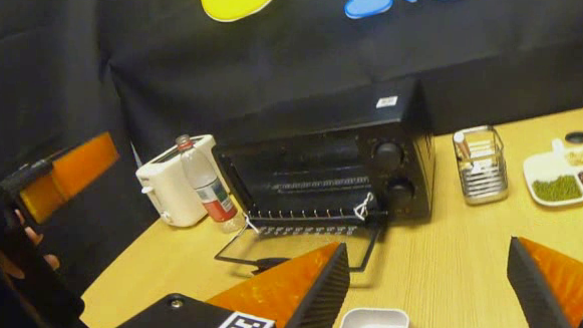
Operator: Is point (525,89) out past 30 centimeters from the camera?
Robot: yes
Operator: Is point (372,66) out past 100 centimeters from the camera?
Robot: no
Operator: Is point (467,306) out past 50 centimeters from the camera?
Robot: no
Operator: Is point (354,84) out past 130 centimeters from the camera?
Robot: no
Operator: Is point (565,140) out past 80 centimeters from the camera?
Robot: no
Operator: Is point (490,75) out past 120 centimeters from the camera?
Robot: no
